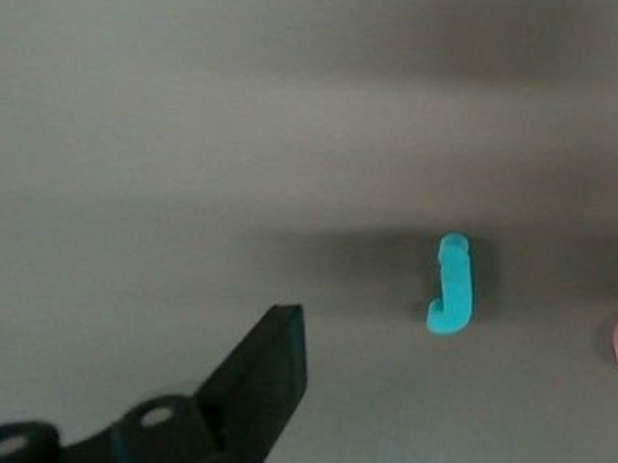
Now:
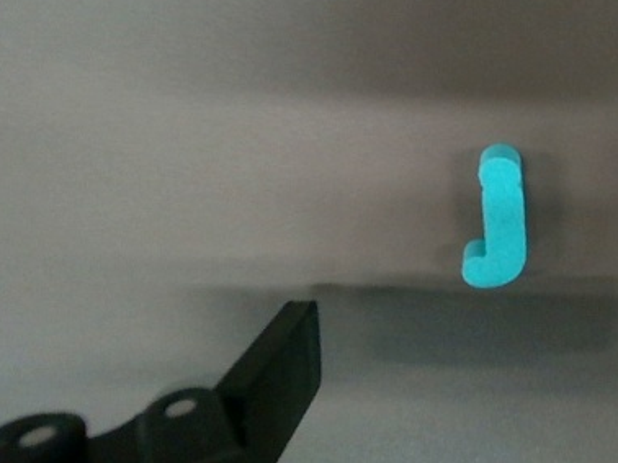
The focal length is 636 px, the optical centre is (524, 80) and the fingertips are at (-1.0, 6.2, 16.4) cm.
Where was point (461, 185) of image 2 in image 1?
[427, 263]
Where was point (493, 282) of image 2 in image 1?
[449, 329]
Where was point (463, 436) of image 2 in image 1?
[427, 441]
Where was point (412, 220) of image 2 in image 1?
[392, 285]
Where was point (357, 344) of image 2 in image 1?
[335, 375]
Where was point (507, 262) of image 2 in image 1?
[459, 315]
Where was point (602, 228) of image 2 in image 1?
[526, 291]
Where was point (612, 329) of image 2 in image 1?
[535, 363]
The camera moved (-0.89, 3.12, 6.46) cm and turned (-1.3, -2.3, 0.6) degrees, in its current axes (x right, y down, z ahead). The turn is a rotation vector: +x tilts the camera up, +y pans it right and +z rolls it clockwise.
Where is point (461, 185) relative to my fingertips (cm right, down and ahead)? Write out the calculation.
Same point in image 1: (427, 263)
Lens distortion: small
Corrected for the turn = (427, 263) rotated by (1.3, 2.3, -0.6) degrees = (455, 247)
Shift in y = 247 - 185 = 62 px
Pixels from centre = 247 - 80 = 167 px
Depth = (focal length * move down - pixels from centre * move ahead) / shift = (636 * 3.12 - 167 * 6.46) / 62 = (1984.32 - 1078.82) / 62 = 905.5 / 62 = 14.6 cm
Right of the camera = (x - centre x) * depth / focal length = (461 - 524) * 14.6 / 636 = -1.4 cm
Down from the camera = (y - centre y) * depth / focal length = (185 - 80) * 14.6 / 636 = 2.4 cm
Offset = (right, down, depth) - fingertips = (-1.4, 2.4, 14.6) - (-1.0, 6.2, 16.4) = (-0.4, -3.8, -1.8) cm
If I closed now, would that point be between the fingertips? no
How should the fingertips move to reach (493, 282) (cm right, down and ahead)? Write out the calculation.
Same point in image 1: (449, 329)
Lens distortion: small, but the point shifts too little to triangulate reliably
Depth: about 14.8 cm
Right of the camera = (x - centre x) * depth / focal length = (493 - 524) * 14.8 / 636 = -0.7 cm
Down from the camera = (y - centre y) * depth / focal length = (282 - 80) * 14.8 / 636 = 4.7 cm
Offset = (right, down, depth) - fingertips = (-0.7, 4.7, 14.8) - (-1.0, 6.2, 16.4) = (0.3, -1.5, -1.6) cm
If I closed now, would that point be between the fingertips? maybe
